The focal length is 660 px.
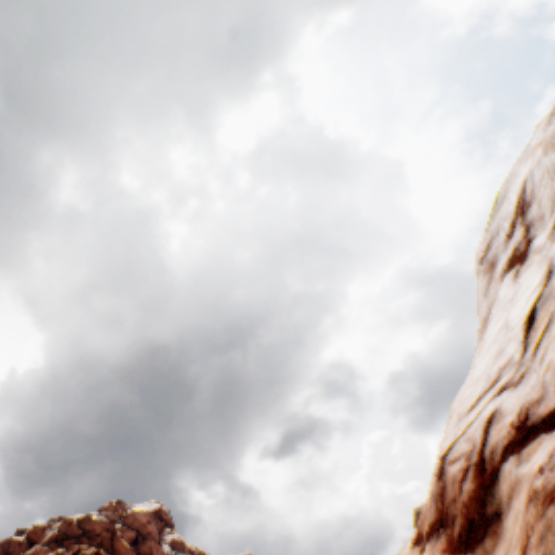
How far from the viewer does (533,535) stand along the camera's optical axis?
6635 mm

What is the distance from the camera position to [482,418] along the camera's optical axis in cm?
931

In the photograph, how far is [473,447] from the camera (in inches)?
358

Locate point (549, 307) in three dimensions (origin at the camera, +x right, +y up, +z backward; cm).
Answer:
(345, -45, -959)

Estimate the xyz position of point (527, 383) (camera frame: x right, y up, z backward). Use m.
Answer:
(2.91, -1.34, -8.71)

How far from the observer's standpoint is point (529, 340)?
9.75m

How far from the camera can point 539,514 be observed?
261 inches

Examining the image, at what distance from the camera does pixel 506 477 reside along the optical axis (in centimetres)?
800

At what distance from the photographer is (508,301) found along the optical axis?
12.8 metres

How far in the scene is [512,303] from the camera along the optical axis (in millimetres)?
12332

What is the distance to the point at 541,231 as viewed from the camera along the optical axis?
43.2 feet
